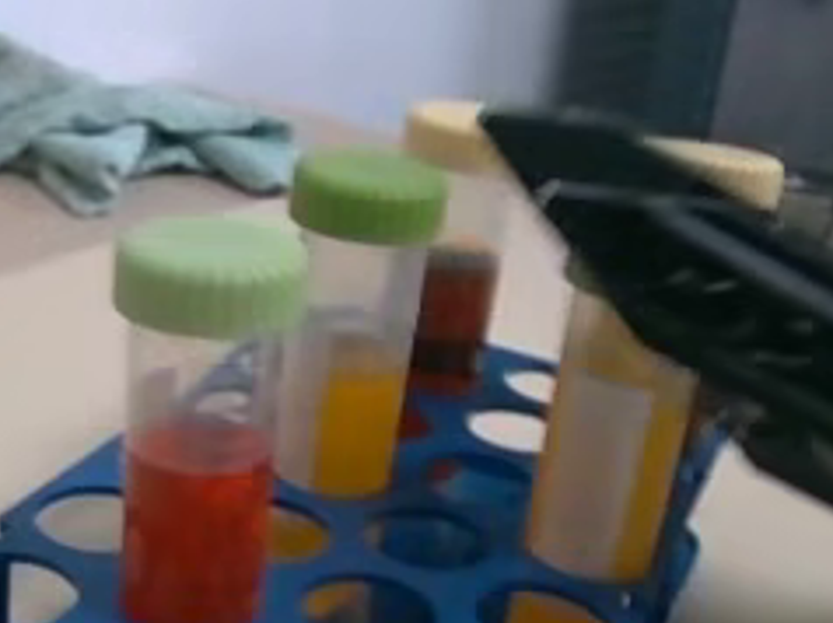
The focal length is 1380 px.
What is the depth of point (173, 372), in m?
0.23
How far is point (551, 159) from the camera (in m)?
0.27
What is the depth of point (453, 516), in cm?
31.2
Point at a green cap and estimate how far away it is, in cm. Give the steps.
Location: (208, 281)
Edge pixels: (117, 278), (306, 278)
Span in the image = 306 - 117 = 189 px
Actual span: about 3.2 cm
Distance = focal length * actual span / span in the image = 1380 * 3.2 / 189 = 23.4 cm
